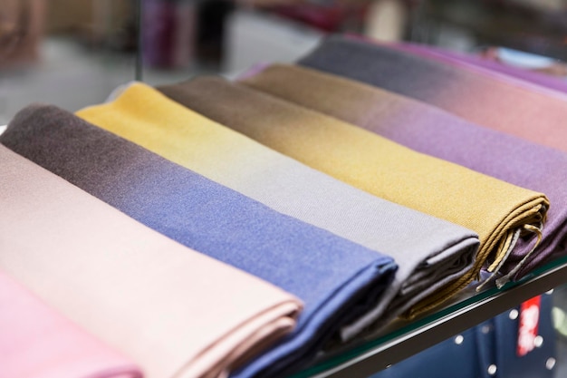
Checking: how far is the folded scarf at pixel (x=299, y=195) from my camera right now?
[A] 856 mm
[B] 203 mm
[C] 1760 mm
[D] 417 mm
A
